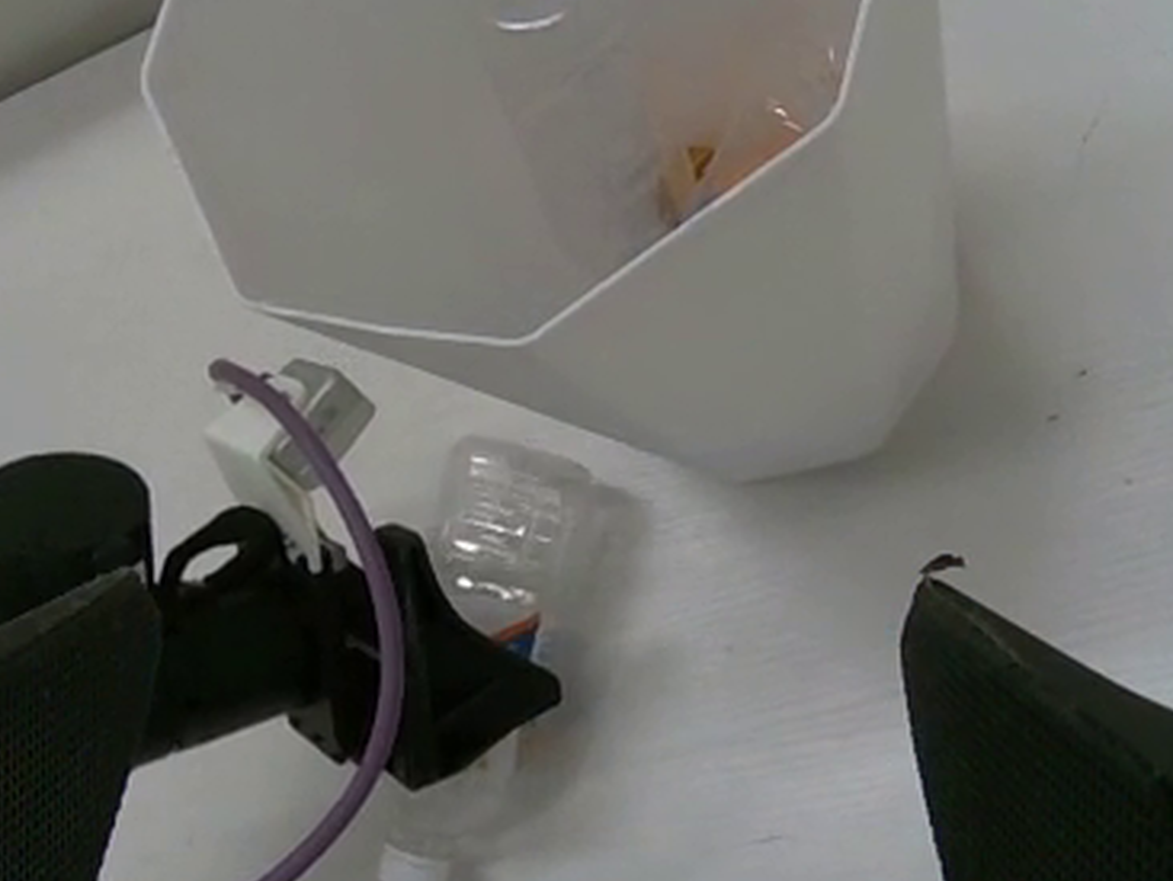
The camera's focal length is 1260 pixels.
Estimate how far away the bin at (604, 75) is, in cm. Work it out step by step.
True span ≈ 22.3 cm
Edges: (145, 75), (940, 75)
Span in pixels = 940 − 145 = 795 px
Distance from the camera = focal length × true span / span in pixels = 1260 × 22.3 / 795 = 35.3 cm
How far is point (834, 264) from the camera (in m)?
0.34
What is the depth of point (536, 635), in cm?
58.4
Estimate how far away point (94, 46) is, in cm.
81.2
